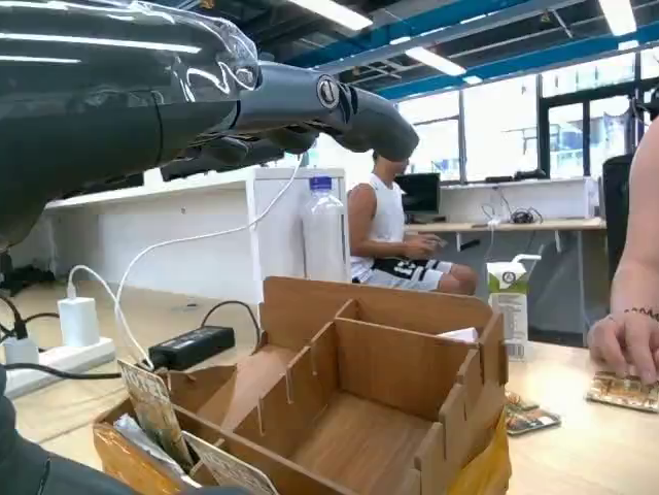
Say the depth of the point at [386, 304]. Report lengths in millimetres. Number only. 295
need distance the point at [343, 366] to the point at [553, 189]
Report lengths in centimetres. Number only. 197.2
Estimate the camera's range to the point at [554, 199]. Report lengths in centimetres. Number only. 197.5
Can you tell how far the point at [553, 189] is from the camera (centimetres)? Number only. 198.1
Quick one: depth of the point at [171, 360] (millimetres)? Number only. 526
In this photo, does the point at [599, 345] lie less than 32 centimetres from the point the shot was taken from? No
